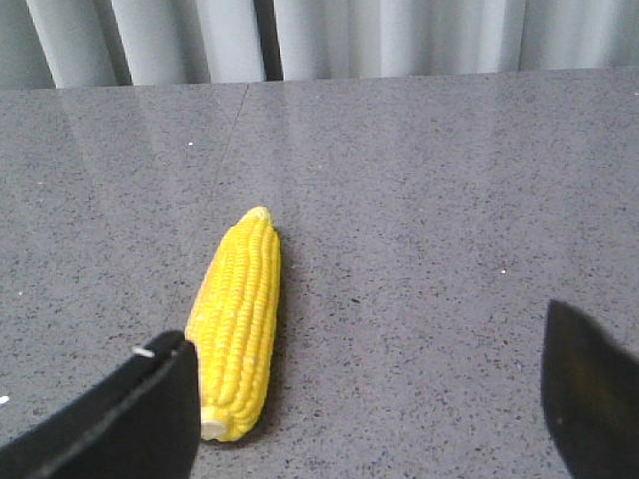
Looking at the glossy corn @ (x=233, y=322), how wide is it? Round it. 5 centimeters.
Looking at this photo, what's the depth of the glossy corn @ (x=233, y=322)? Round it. 33 centimeters.
